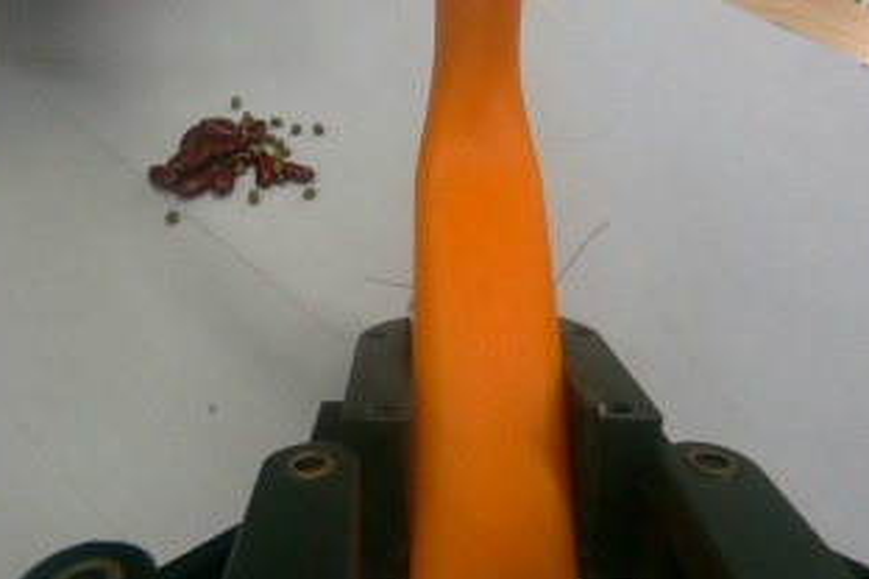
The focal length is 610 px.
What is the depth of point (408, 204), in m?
0.248
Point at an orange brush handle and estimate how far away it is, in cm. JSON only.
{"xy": [491, 488], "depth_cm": 8.1}
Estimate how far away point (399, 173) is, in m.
0.257
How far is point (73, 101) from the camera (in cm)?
27.0
